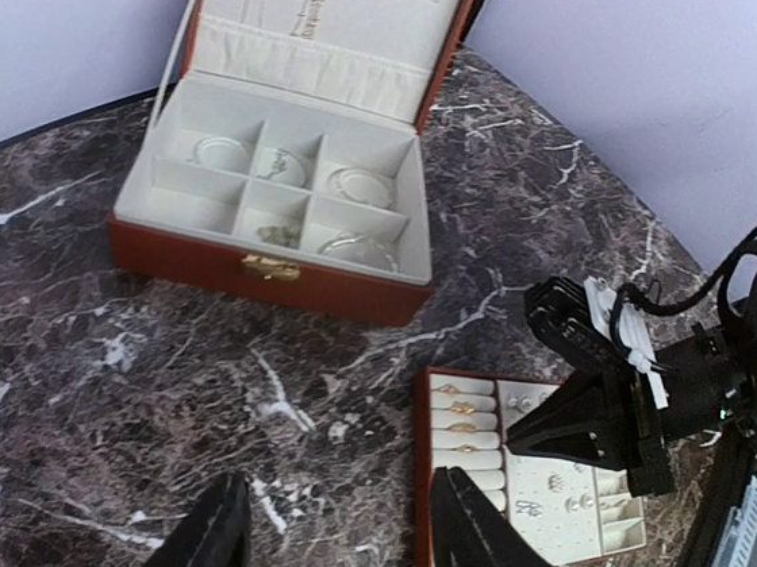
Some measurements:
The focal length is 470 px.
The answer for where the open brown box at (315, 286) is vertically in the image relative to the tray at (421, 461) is up.
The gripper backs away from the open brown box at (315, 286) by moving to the right.
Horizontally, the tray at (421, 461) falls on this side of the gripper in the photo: right
